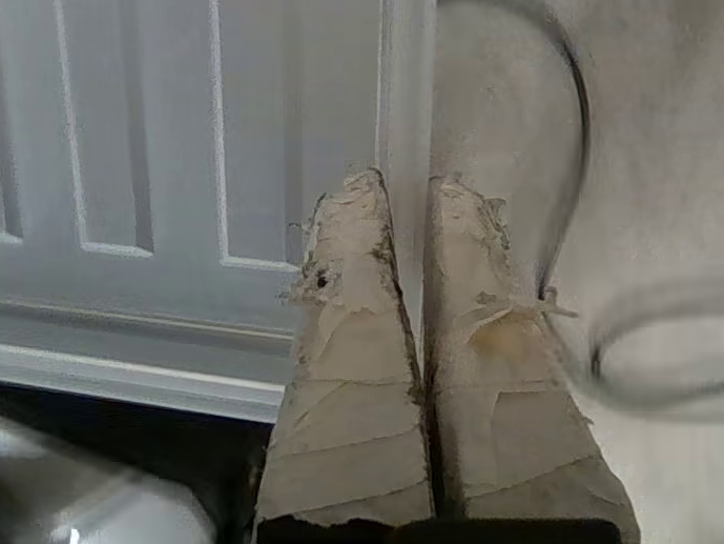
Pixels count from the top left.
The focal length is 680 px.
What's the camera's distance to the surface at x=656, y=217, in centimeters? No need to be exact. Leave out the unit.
51
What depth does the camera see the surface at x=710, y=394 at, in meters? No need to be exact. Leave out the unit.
0.59
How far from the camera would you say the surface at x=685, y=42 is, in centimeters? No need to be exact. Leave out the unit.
45
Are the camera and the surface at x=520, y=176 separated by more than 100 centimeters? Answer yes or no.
no
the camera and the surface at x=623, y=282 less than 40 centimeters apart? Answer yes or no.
no
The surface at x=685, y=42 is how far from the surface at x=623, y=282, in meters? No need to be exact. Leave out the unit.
0.18
